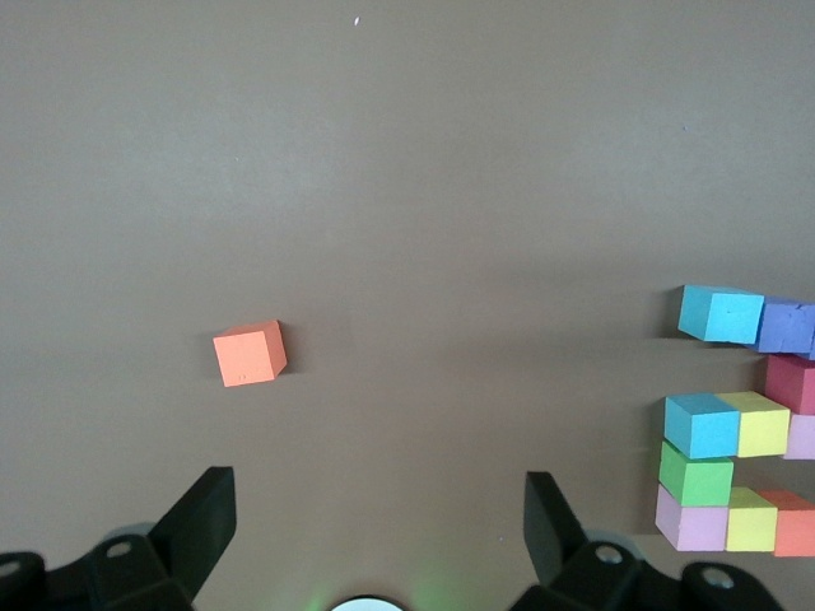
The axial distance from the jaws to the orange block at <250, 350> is 40 cm.
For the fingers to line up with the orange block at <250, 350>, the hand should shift 17 cm to the left.
